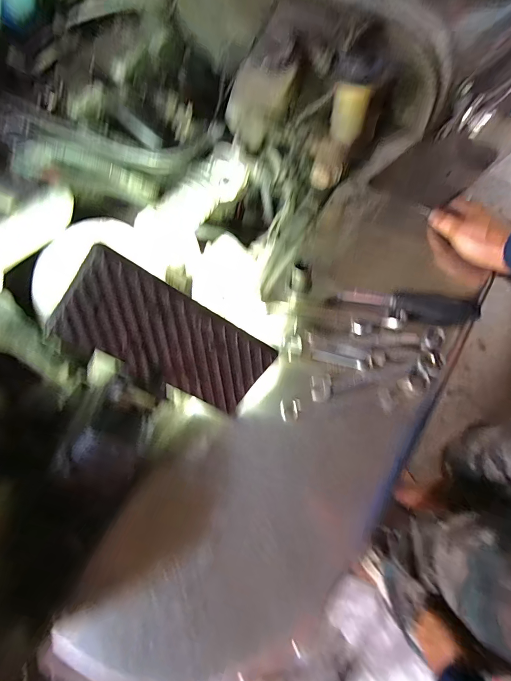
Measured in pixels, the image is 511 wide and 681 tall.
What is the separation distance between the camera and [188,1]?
27.39 inches

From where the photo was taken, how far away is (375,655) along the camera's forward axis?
38.57 inches

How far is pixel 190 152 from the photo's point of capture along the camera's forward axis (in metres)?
0.591

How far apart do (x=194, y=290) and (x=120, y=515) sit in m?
0.359

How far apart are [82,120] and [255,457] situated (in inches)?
24.54

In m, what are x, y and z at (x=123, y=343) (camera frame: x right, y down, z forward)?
(-0.126, 0.003, 0.351)

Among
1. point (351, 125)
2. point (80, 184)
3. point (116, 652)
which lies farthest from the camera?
point (80, 184)

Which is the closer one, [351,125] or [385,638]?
[351,125]

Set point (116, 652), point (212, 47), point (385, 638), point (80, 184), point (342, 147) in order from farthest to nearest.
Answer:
1. point (385, 638)
2. point (212, 47)
3. point (80, 184)
4. point (342, 147)
5. point (116, 652)

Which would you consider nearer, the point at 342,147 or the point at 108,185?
the point at 342,147

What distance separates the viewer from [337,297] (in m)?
0.478

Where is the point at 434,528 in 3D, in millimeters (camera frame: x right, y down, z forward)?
(277, 291, 564)

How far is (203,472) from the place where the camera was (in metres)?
0.425

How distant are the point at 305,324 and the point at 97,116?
0.517 metres

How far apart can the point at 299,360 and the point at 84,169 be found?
0.463 metres

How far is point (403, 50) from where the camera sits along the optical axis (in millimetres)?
498

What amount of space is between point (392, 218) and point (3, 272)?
51.6cm

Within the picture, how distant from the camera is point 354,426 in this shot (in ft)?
1.435

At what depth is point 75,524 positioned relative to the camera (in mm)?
453

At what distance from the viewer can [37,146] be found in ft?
1.851

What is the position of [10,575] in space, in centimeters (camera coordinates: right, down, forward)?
(-25.5, 24.5, 38.1)

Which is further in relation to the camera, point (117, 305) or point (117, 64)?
point (117, 64)

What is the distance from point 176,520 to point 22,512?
198 mm
